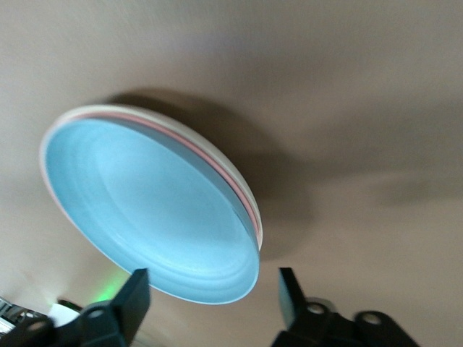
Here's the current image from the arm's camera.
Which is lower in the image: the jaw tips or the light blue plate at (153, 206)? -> the jaw tips
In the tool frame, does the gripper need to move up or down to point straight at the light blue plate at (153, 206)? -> up
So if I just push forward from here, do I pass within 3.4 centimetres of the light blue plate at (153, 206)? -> no
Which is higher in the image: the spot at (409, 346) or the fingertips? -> the fingertips
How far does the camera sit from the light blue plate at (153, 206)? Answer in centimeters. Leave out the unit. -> 25
